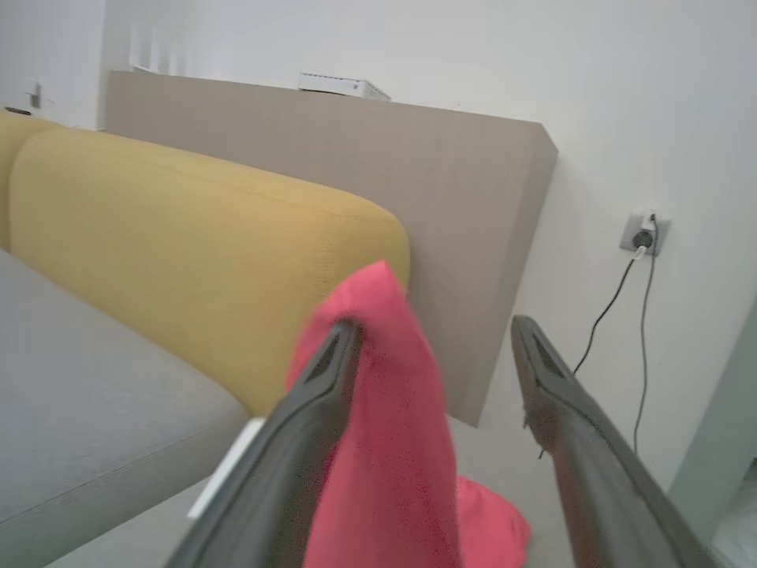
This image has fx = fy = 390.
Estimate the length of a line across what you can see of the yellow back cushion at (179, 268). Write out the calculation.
True size ≈ 36.0 cm
Opposite edges: (138, 331), (246, 167)
Size in pixels = sqrt((246 - 138)^2 + (331 - 167)^2) = 196 px
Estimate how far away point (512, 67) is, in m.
0.96
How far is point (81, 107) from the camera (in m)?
1.18
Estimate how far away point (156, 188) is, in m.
0.68
